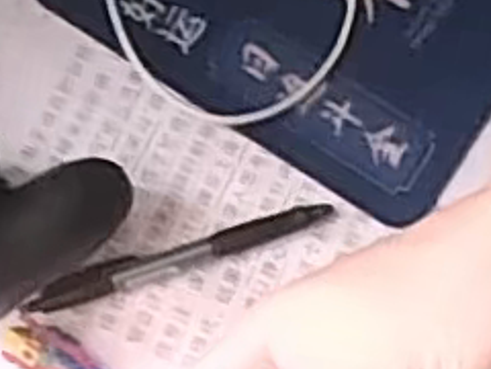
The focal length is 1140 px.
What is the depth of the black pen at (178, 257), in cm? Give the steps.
Edges: (24, 305), (331, 205)
True size across the view ≈ 14.1 cm
Size in the image = √((331 − 24)² + (305 − 205)²) = 323 px
Depth = focal length × true size / size in the image = 1140 × 14.1 / 323 = 49.8 cm
